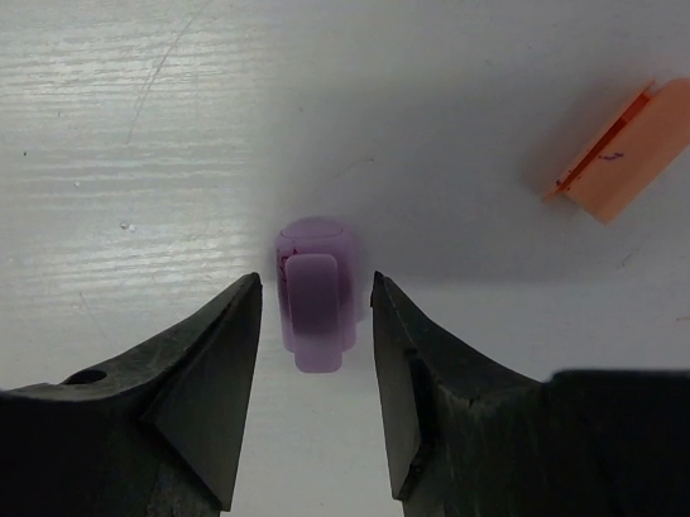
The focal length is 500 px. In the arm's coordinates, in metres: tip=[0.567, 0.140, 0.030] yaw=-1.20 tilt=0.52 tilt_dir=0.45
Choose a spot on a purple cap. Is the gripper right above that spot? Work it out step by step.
Purple cap: pixel (319, 305)
Going straight down, the gripper lands at: (314, 286)
Gap right in the image ≈ 0.002 m
Gap up in the image ≈ -0.001 m
Image right, in the arm's axes = (cos(yaw), sin(yaw)) = (cos(-1.20), sin(-1.20)) = (0.362, -0.932)
Image up, in the arm's axes = (-sin(yaw), cos(yaw)) = (0.932, 0.362)
Move = gap right · image right + gap up · image up = 0.002 · (0.362, -0.932) + (-0.001) · (0.932, 0.362) = (0.000, -0.002) m
New position = tip + move = (0.567, 0.140) + (0.000, -0.002) = (0.567, 0.138) m
Distance to move = √(0.000² + (-0.002)²) = 0.002 m
Lined up (within 0.02 m)? 0.002 < 0.02, so yes
